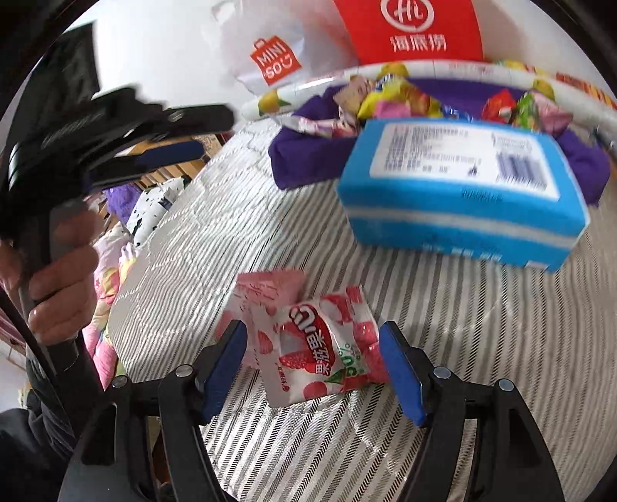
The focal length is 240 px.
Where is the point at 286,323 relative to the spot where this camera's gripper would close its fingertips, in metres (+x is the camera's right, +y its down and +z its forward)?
(-0.017, -0.002, 0.005)

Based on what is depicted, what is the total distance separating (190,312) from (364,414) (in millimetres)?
178

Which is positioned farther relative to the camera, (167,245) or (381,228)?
(167,245)

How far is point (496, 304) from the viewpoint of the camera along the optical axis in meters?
0.111

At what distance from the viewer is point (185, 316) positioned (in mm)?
205

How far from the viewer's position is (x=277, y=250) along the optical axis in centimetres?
20.1

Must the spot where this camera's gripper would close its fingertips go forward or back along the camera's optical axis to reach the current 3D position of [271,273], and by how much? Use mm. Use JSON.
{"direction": "forward", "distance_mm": 35}

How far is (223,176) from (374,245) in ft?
0.945

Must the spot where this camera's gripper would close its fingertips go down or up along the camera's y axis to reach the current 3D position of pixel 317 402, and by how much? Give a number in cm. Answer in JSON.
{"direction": "down", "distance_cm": 4.6}

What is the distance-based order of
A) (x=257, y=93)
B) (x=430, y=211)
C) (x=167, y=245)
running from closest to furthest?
1. (x=430, y=211)
2. (x=167, y=245)
3. (x=257, y=93)

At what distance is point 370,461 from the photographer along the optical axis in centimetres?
9.3

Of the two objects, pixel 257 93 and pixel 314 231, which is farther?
pixel 257 93

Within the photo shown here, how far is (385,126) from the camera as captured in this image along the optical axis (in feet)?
0.482

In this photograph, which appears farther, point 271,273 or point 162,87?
point 162,87

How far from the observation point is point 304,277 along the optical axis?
0.564 ft

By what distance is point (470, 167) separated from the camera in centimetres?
10.1

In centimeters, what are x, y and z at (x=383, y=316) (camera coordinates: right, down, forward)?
(4.3, 3.3, 13.8)

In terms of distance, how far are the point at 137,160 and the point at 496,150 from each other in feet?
0.821

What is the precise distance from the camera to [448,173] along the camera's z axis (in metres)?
0.105

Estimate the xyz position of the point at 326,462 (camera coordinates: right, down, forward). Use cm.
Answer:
(0.7, 11.3, 10.0)

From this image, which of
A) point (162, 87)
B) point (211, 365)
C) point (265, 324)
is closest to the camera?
point (211, 365)

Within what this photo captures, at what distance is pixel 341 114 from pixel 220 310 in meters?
0.243

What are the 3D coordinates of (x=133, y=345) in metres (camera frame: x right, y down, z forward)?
(-0.223, 0.102, 0.218)

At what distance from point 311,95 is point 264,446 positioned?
0.477 meters

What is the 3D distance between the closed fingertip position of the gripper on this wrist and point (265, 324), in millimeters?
33

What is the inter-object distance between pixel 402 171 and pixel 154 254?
344mm

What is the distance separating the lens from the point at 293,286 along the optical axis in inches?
6.36
